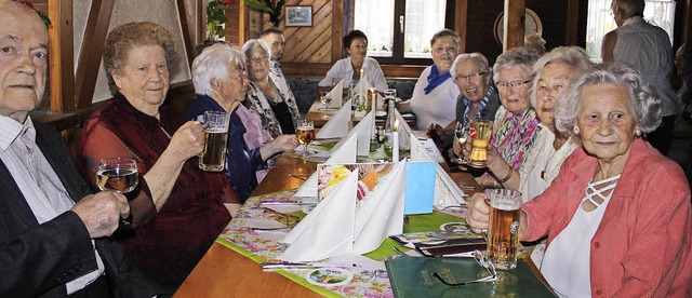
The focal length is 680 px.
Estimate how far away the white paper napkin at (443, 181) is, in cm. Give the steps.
Endpoints: (414, 135), (448, 207)
Actual size ~ 27.2 cm
Size in pixels = sqrt((448 - 414)**2 + (207 - 135)**2) = 80 px
Distance = focal length * actual size / size in pixels = 680 * 27.2 / 80 = 231.2 cm
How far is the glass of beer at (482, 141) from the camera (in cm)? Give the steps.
Endpoints: (481, 121), (477, 168)
Actual size ~ 19.6 cm
Size in pixels = sqrt((481 - 477)**2 + (168 - 121)**2) = 47 px
Distance = focal length * actual size / size in pixels = 680 * 19.6 / 47 = 283.6 cm
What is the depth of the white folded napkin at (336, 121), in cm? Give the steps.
Endpoints: (351, 100), (316, 138)
Actual size ~ 30.0 cm
Size in pixels = sqrt((351 - 316)**2 + (138 - 100)**2) = 52 px
Distance = focal length * actual size / size in pixels = 680 * 30.0 / 52 = 392.3 cm
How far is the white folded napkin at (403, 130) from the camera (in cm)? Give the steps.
Endpoints: (396, 110), (402, 150)
Actual size ~ 20.4 cm
Size in pixels = sqrt((402 - 396)**2 + (150 - 110)**2) = 40 px
Distance = focal length * actual size / size in pixels = 680 * 20.4 / 40 = 346.8 cm
